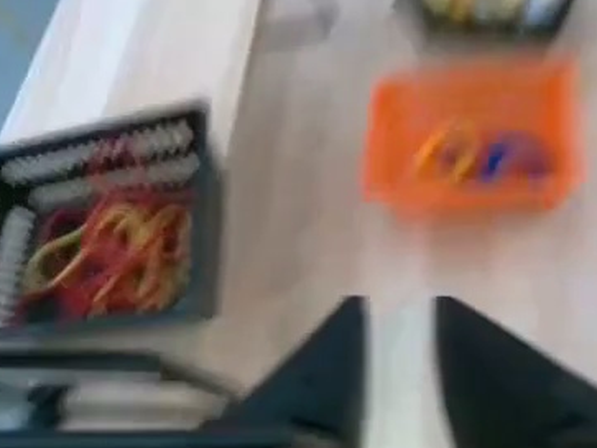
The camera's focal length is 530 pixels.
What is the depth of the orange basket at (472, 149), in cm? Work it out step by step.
Physical span ≈ 12.2 cm
Opposite edges: (467, 61), (474, 210)
Apparent span = √((474 - 467)² + (210 - 61)²) = 149 px
Depth = focal length · physical span / apparent span = 530 · 12.2 / 149 = 43.4 cm
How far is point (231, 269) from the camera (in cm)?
47.7
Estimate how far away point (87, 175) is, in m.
0.36
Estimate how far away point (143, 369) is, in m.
0.28
